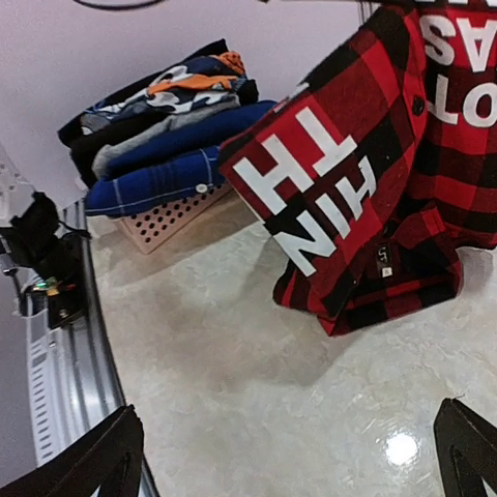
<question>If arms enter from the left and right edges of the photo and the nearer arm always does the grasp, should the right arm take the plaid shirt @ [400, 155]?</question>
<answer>Yes.</answer>
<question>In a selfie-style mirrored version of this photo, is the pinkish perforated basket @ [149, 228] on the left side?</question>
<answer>No.</answer>
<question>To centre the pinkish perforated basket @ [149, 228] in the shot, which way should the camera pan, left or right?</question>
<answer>Left.</answer>
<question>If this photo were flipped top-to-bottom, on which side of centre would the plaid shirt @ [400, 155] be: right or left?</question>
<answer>Right.</answer>
